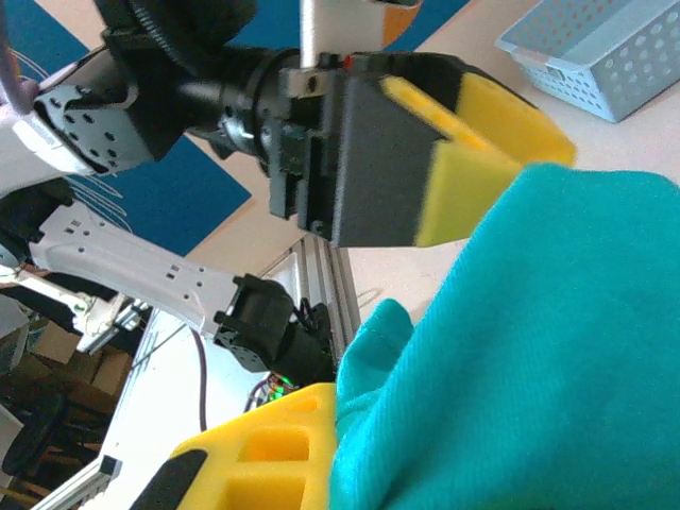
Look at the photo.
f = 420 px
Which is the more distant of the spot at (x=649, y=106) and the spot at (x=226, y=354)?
It's the spot at (x=226, y=354).

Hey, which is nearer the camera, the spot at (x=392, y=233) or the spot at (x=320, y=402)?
The spot at (x=320, y=402), it seems.

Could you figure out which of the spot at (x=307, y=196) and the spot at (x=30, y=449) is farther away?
The spot at (x=30, y=449) is the farther one.

